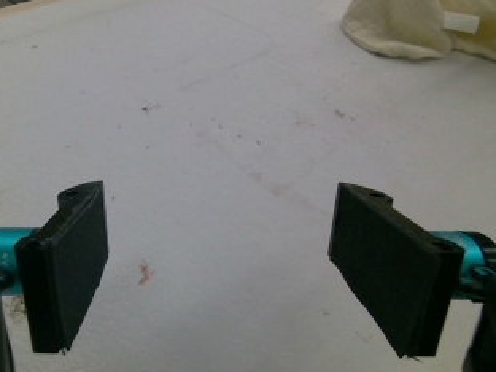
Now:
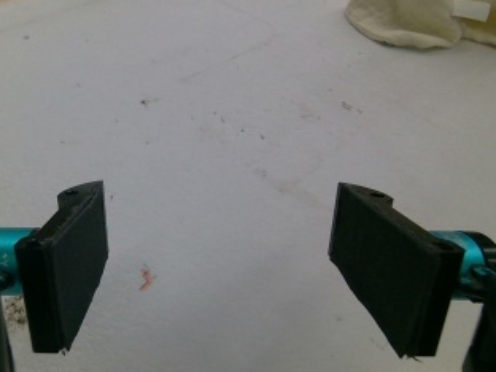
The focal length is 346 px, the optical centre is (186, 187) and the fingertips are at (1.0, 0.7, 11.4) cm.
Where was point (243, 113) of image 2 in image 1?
[240, 120]
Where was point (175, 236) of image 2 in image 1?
[173, 234]
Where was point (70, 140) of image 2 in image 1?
[75, 144]
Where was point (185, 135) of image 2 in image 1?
[184, 140]
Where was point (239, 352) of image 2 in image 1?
[232, 343]
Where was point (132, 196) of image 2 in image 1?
[133, 197]
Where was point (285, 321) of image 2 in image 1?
[278, 316]
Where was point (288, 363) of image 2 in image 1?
[280, 354]
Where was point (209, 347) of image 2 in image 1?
[203, 338]
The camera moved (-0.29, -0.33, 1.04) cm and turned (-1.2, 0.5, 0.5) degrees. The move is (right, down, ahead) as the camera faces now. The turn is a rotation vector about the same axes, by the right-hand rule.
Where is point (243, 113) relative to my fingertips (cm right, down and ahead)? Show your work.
Match in image 1: (240, 120)
Lens distortion: small
Without the rotation = (240, 120) rotated by (1.2, -0.5, -0.5) degrees = (237, 112)
Parallax in x = 237 - 243 = -6 px, too small to triangulate
Depth by eye ~ 24.6 cm
Right of the camera = (x - centre x) * depth / focal length = (243 - 186) * 24.6 / 346 = 4.1 cm
Down from the camera = (y - centre y) * depth / focal length = (113 - 187) * 24.6 / 346 = -5.3 cm
From the fingertips = (right, down, depth) - fingertips = (4.1, -5.3, 24.6) - (1.0, 0.7, 11.4) = (3.1, -6.0, 13.2) cm
Would closing now pinch that exact spot? no
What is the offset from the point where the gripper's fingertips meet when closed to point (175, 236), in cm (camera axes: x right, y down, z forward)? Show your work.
Match in image 1: (173, 234)
Lens distortion: small
Without the rotation = (173, 234) rotated by (1.2, -0.5, -0.5) degrees = (170, 227)
Parallax in y = 227 - 236 = -9 px, too small to triangulate
Depth by eye ~ 17.9 cm
Right of the camera = (x - centre x) * depth / focal length = (175 - 186) * 17.9 / 346 = -0.6 cm
Down from the camera = (y - centre y) * depth / focal length = (236 - 187) * 17.9 / 346 = 2.5 cm
From the fingertips = (right, down, depth) - fingertips = (-0.6, 2.5, 17.9) - (1.0, 0.7, 11.4) = (-1.6, 1.8, 6.5) cm
Would closing now pinch that exact spot? no
